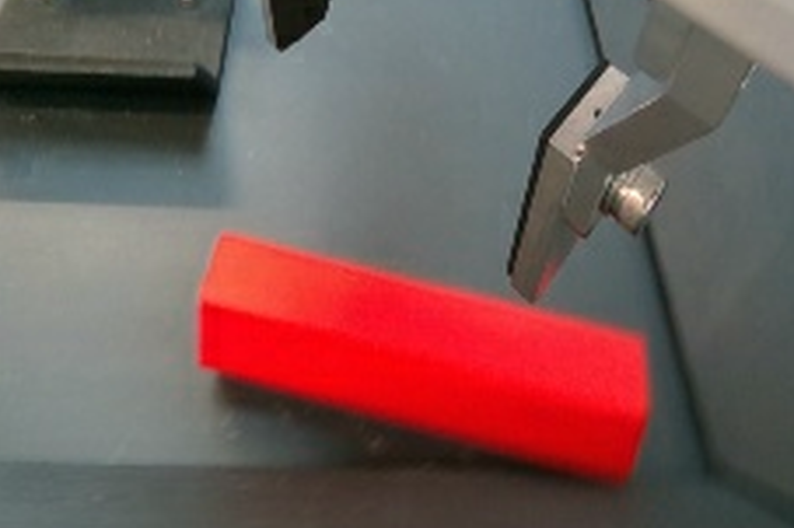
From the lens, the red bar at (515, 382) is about 177 mm away.
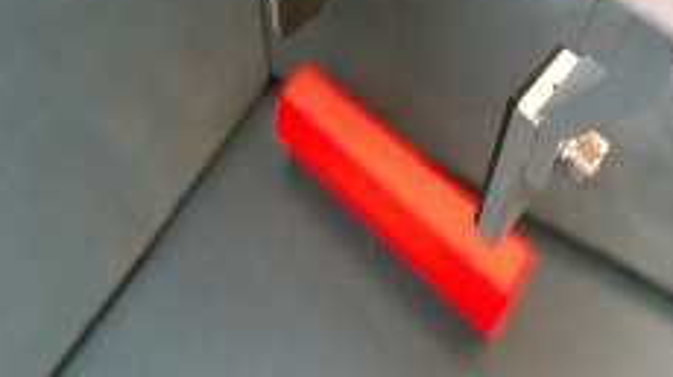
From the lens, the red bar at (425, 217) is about 223 mm away.
